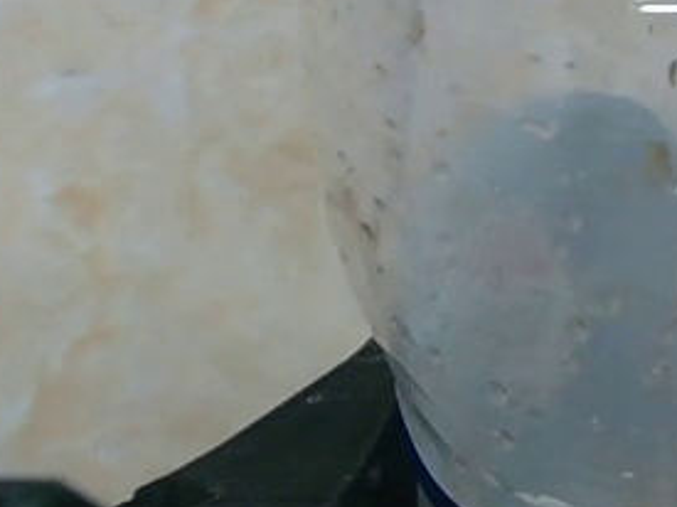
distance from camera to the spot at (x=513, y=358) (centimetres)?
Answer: It's 8.1 cm away.
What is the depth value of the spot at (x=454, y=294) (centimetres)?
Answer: That's 8.2 cm.
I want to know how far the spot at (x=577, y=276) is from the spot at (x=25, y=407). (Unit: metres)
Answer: Straight line: 0.356 m.
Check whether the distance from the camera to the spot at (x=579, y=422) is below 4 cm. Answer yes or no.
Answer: no
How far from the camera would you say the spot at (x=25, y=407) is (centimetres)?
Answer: Maybe 40.9 cm.
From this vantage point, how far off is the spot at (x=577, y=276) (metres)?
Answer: 0.078 m from the camera.
